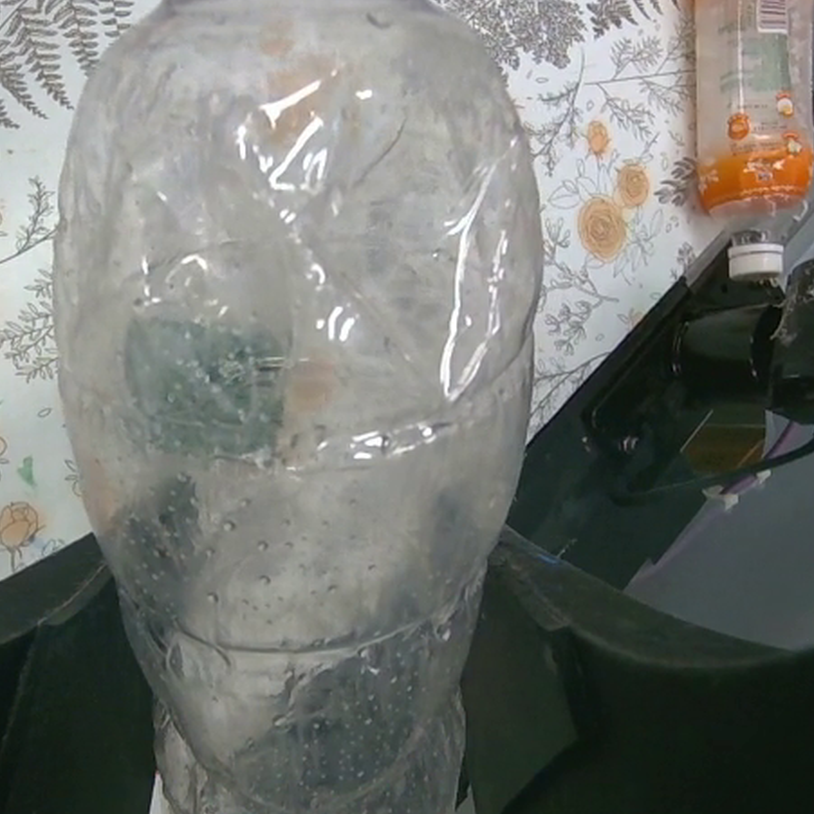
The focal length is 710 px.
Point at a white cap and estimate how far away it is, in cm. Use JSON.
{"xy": [758, 262], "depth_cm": 46.8}
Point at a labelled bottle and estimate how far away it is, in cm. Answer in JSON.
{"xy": [755, 18], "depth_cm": 42.9}
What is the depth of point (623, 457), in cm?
44.4
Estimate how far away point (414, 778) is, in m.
0.106
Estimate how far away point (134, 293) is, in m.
0.084
